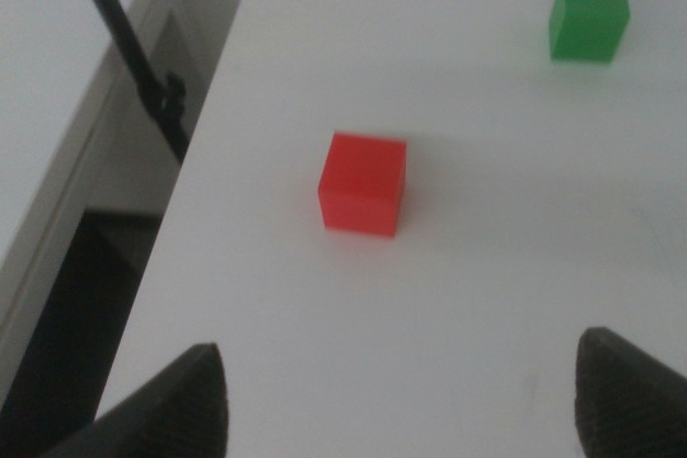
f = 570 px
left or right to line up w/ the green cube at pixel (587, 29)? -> right
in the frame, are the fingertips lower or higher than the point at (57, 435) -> higher
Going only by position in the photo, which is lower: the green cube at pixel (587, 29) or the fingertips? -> the fingertips
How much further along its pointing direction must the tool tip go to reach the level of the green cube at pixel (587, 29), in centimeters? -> roughly 37.5 cm
